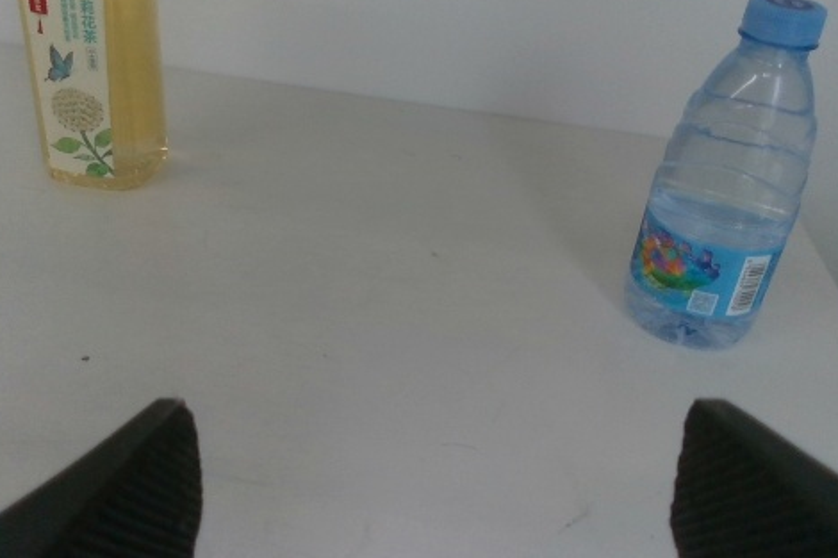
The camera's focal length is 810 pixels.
Measured from the fingertips, the bottle at (728, 184) is 28.2 centimeters away.
